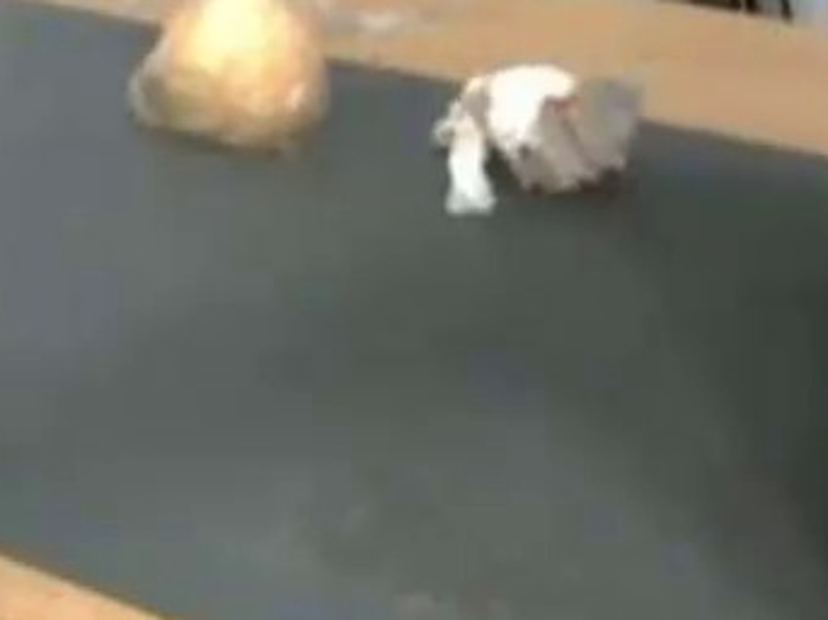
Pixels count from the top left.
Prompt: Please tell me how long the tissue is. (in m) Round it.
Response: 0.08 m.

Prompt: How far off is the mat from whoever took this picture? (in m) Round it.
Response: 0.39 m.

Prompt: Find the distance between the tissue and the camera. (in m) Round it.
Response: 0.50 m.

